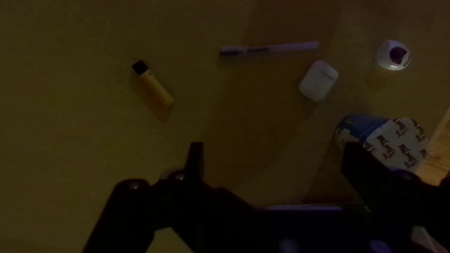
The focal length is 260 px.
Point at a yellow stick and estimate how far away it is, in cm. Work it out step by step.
Location: (153, 83)
Edge pixels: (135, 62), (169, 105)
Apparent size = sqrt((169 - 135)^2 + (105 - 62)^2) = 55 px
Physical size ≈ 6.8 cm
Depth = focal length * physical size / apparent size = 260 * 6.8 / 55 = 32.1 cm
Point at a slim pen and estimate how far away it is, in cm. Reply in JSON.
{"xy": [269, 48], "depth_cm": 35.4}
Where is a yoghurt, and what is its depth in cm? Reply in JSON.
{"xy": [399, 142], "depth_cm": 33.9}
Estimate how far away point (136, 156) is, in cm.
37.4
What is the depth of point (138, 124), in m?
0.360
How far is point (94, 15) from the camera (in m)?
0.314
